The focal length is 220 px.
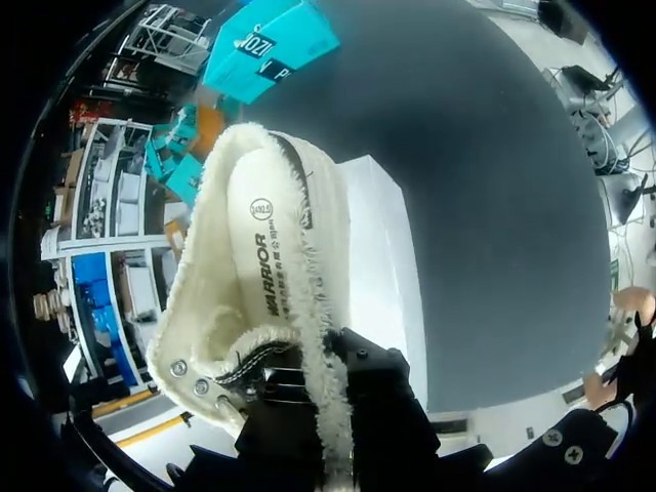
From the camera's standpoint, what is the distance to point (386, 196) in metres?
0.199

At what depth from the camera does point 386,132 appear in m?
0.299

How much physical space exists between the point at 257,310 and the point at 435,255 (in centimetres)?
25.2

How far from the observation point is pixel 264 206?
0.101 metres

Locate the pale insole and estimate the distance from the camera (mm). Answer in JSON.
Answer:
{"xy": [257, 220], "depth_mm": 103}

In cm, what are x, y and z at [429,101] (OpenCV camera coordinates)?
(15.2, -24.0, 25.9)

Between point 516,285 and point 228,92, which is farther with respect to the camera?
point 228,92

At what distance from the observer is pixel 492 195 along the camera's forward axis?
0.771ft

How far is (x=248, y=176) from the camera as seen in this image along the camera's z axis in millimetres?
100

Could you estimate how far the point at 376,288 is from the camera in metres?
0.181

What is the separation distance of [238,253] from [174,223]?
1568 millimetres

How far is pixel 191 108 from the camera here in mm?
948

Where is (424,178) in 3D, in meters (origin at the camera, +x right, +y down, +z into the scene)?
(0.130, -0.106, 0.280)

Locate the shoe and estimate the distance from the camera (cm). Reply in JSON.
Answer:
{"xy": [255, 267], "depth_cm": 10.7}

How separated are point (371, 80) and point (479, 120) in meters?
0.202

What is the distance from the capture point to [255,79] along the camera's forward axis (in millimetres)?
369

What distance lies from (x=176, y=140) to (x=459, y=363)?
1.672m

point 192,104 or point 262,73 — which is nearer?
point 262,73

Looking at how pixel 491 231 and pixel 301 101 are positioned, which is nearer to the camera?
pixel 491 231
